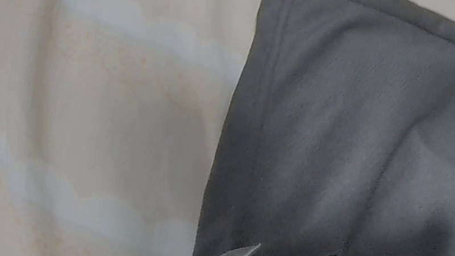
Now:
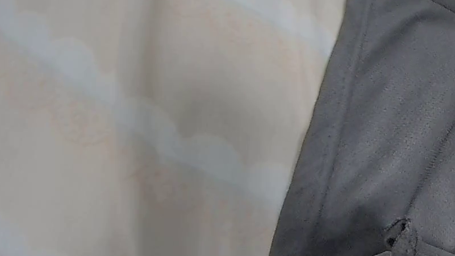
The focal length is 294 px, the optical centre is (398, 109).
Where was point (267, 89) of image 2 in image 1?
[165, 132]
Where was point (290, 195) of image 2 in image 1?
[198, 254]
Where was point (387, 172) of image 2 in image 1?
[313, 216]
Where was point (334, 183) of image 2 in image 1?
[248, 237]
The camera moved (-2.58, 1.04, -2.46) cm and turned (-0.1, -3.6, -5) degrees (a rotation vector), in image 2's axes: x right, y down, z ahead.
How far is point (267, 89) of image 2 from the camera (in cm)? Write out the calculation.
In image 1: (165, 132)
Lens distortion: too large to triangulate
Estimated depth ≈ 12.6 cm
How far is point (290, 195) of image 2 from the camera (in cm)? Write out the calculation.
In image 1: (198, 254)
Lens distortion: too large to triangulate
Estimated depth ≈ 11.7 cm
